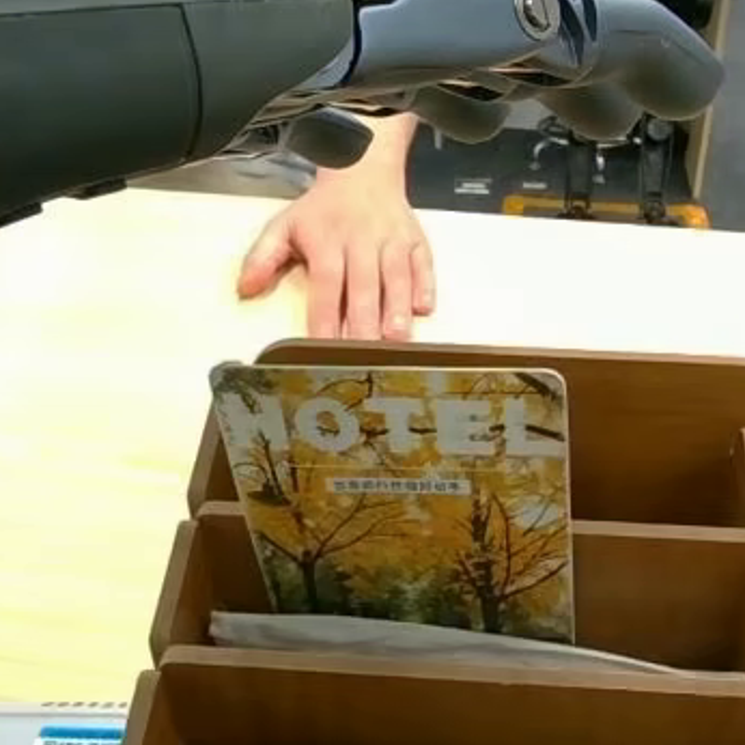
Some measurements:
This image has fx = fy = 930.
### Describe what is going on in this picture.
A brown tiered organizer stands on a pale tabletop, with a card showing autumn trees leaning in one of its slots. A person's hand rests on the table behind the organizer, and a dark robotic hand reaches across the top of the view. Some dark equipment with an orange part is visible in the background.

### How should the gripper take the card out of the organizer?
Pinch the exposed upper part of the card by its two faces and lift it gently up out of the slot, keeping clear of the person's hand.

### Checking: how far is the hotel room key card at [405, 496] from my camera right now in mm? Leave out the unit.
137

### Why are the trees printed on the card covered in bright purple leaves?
The leaves printed on the card are yellow and golden, not purple.

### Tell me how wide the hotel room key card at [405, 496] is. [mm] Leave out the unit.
49

